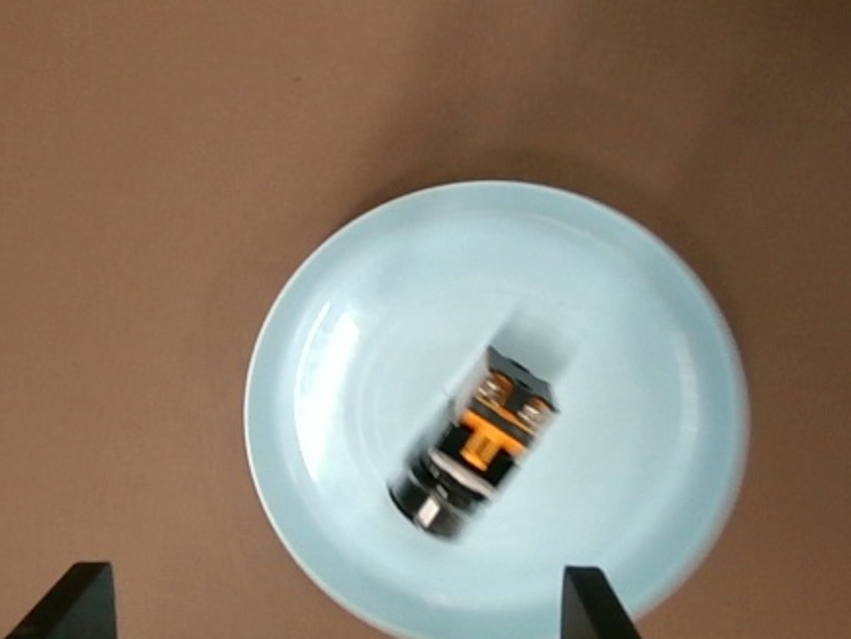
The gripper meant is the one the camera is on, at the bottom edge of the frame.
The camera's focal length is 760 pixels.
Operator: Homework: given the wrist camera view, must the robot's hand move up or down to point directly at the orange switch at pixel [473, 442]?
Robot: up
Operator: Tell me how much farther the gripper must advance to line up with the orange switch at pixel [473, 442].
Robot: 10.3 centimeters
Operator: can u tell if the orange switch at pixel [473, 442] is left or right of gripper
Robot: right
